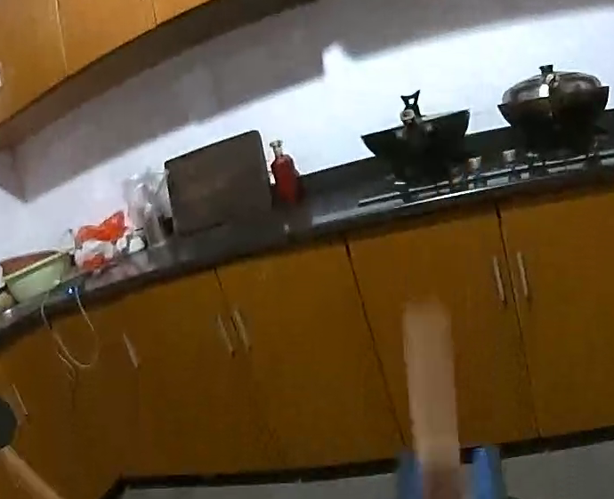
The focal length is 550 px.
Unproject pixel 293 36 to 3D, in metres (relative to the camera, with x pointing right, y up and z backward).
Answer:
(-0.081, 0.752, -1.862)

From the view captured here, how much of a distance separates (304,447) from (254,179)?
944 millimetres

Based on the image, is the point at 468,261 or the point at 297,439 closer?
the point at 468,261

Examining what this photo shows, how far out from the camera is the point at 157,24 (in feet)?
5.307

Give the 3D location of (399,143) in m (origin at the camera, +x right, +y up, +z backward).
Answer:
(0.240, 0.286, -1.448)

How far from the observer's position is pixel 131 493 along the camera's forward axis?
187.3cm

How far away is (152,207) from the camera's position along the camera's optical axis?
2.071 meters

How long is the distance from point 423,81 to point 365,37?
0.254 m

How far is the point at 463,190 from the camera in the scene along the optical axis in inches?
49.36

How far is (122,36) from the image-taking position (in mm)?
1668

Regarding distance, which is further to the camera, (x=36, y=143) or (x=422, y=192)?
(x=36, y=143)

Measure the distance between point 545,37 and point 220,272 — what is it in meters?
1.241

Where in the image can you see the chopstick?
[430, 389]

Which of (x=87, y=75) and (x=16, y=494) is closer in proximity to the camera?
(x=16, y=494)

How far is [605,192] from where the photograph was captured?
1123 mm

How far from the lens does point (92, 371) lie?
5.770ft

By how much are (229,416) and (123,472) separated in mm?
624

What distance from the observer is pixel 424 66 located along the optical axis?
1.736m
